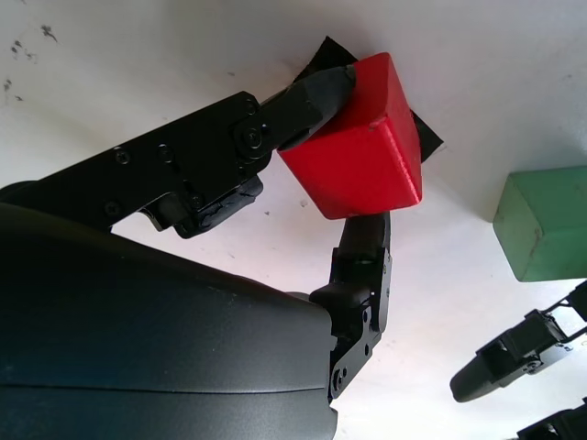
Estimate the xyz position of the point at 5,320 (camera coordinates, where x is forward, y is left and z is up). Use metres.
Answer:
(0.043, 0.036, -0.012)

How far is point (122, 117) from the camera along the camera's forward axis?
19.1 centimetres

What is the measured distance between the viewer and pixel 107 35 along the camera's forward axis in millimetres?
161

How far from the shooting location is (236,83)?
176mm

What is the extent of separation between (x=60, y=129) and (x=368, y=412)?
49.8cm

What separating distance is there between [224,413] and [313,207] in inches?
6.91

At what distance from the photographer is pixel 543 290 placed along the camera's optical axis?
286 mm

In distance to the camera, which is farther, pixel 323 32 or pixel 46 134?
pixel 46 134

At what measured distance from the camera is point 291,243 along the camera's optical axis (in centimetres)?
26.0

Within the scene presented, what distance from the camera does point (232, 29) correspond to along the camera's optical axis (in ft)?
0.518

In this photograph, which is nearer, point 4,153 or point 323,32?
point 323,32

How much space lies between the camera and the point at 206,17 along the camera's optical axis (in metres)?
0.155

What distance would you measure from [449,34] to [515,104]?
5.2cm

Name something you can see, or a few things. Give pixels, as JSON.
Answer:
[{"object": "red block", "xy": [361, 137]}]

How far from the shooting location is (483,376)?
21.5 cm

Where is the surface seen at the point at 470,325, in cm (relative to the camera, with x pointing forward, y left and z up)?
(32.9, -15.5, -9.6)

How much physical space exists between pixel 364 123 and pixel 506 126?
0.356ft

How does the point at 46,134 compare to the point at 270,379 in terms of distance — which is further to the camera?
the point at 46,134
